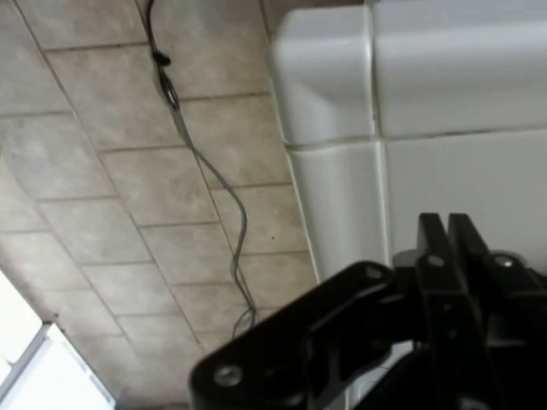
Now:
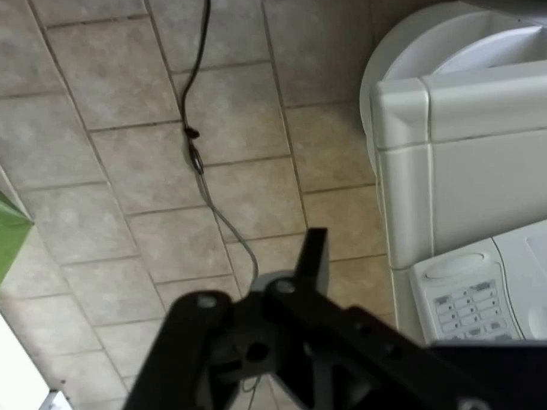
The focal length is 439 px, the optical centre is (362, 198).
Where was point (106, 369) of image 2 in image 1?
[98, 306]
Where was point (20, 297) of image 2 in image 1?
[0, 230]
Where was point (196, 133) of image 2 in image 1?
[167, 60]
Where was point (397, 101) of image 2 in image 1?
[306, 58]
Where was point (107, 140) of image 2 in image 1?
[66, 63]
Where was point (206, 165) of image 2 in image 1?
[181, 99]
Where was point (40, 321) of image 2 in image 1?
[24, 255]
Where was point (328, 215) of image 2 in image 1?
hidden
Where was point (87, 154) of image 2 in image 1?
[45, 80]
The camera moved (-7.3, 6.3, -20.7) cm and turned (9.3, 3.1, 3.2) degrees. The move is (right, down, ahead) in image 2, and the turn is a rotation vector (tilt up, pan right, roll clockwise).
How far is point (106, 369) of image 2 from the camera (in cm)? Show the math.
Same point in image 1: (98, 306)
Lens distortion: small
Corrected for the turn = (98, 306) rotated by (-9.3, -3.1, -3.2) degrees = (56, 408)
Disparity in x = 56 - 106 = -50 px
Pixels from centre = 56 - 362 = -306 px
Depth = (focal length * move right - pixels from centre * move ahead) / disparity = (439 * (-7.3) - (-306) * (-20.7)) / (-50) = (-3204.7 - 6334.2) / (-50) = -9538.9 / (-50) = 190.8 cm
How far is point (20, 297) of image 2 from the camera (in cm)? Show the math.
Same point in image 1: (0, 230)
Lens distortion: small
Corrected for the turn = (0, 230) rotated by (-9.3, -3.1, -3.2) degrees = (-49, 329)
Disparity in x = -49 - 20 = -69 px
Pixels from centre = -49 - 362 = -411 px
Depth = (focal length * move right - pixels from centre * move ahead) / disparity = (439 * (-7.3) - (-411) * (-20.7)) / (-69) = (-3204.7 - 8507.7) / (-69) = -11712.4 / (-69) = 169.7 cm
